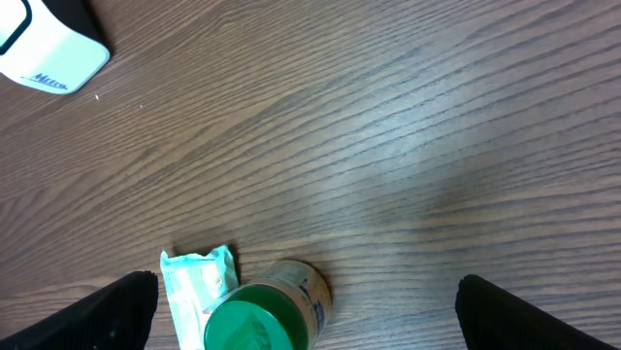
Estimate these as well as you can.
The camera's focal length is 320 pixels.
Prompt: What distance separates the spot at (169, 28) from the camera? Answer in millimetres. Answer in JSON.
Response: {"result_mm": 304}

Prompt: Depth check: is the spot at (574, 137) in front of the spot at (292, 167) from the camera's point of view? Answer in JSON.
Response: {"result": true}

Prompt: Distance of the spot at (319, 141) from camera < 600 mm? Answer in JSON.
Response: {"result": true}

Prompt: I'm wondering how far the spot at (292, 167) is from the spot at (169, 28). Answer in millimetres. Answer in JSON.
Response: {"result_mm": 186}

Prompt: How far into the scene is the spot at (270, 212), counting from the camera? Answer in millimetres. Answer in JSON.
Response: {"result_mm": 278}

